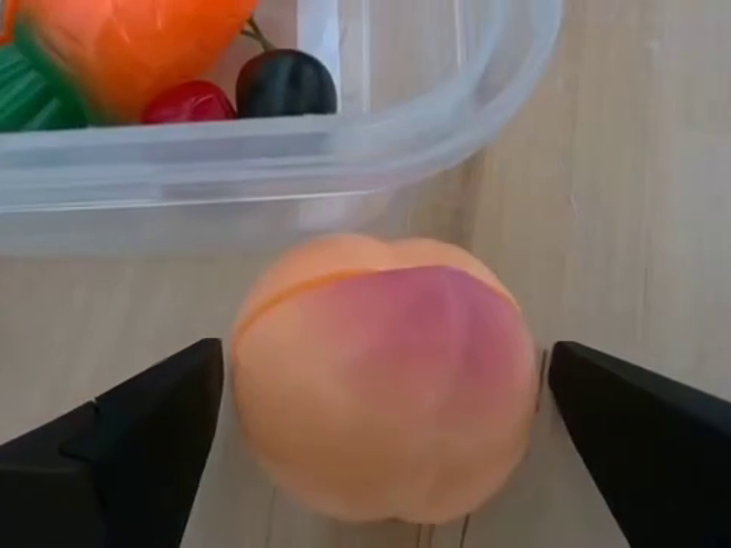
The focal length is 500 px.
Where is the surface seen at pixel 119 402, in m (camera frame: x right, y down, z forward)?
(-0.037, 0.019, 0.071)

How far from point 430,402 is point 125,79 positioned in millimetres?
95

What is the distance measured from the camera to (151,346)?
0.119 m

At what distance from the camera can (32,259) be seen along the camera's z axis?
12.8 centimetres

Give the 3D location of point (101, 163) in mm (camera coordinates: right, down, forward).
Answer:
(-33, -14, 60)

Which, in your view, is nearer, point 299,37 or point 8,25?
point 8,25

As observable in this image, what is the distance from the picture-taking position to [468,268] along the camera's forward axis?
8.8 cm

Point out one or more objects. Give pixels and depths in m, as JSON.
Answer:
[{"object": "orange carrot", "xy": [125, 44], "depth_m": 0.103}, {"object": "peach-pink ball", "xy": [381, 387], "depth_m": 0.077}]

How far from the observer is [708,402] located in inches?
3.14

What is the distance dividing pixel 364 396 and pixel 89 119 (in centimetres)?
9.4

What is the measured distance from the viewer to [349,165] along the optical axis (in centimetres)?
6.2

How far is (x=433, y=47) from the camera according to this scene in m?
0.146

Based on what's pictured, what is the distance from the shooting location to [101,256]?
0.419ft

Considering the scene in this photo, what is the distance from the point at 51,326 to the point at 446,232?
10.4 centimetres

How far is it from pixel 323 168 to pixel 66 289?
98 mm

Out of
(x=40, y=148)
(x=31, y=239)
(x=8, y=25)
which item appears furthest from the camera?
(x=31, y=239)

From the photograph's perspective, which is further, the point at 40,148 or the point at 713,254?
the point at 713,254

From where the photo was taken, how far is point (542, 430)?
11.1cm
